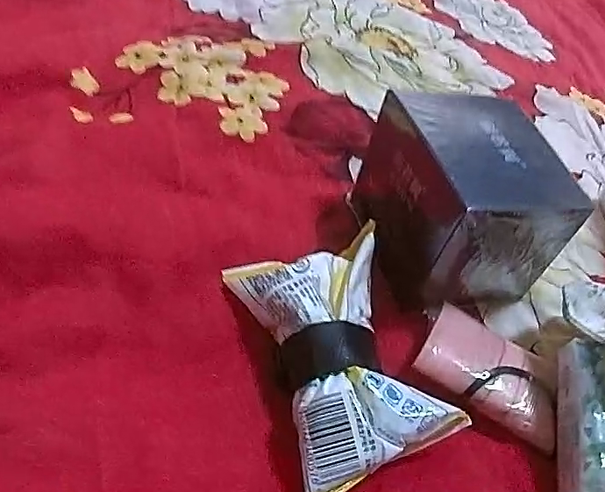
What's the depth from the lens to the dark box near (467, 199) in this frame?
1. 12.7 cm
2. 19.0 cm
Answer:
2. 19.0 cm
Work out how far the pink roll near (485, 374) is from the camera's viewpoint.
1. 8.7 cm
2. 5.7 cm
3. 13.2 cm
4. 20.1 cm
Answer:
4. 20.1 cm
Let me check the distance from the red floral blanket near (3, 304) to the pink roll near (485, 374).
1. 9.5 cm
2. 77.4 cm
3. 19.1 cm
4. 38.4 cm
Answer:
3. 19.1 cm
